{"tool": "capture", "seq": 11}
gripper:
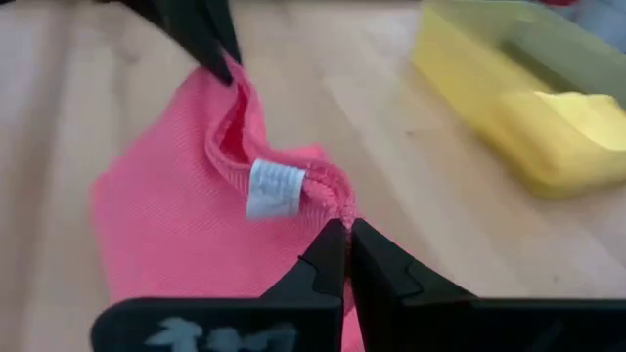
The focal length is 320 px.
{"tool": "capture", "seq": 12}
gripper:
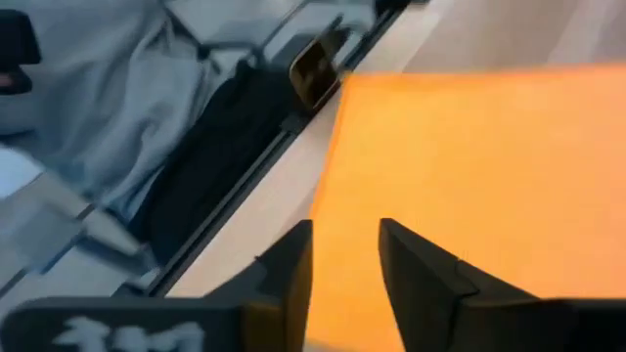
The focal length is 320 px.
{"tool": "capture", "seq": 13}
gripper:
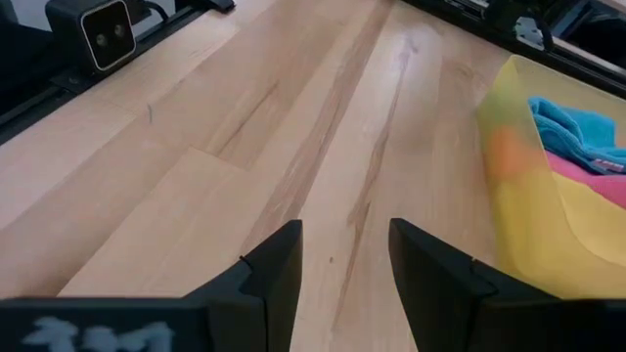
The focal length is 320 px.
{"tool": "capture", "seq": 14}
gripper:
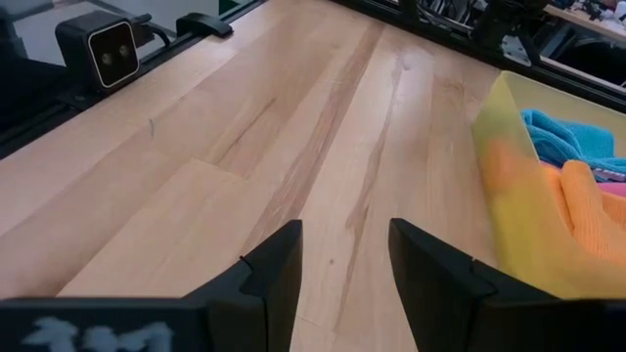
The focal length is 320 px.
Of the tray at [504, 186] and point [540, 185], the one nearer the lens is point [540, 185].
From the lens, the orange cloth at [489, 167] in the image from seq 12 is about nineteen centimetres away.
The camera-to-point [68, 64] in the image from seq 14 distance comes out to twenty-three centimetres.
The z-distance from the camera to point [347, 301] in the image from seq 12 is seventeen centimetres.
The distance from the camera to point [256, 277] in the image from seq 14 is six centimetres.
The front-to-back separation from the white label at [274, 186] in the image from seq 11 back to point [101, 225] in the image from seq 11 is seven centimetres.
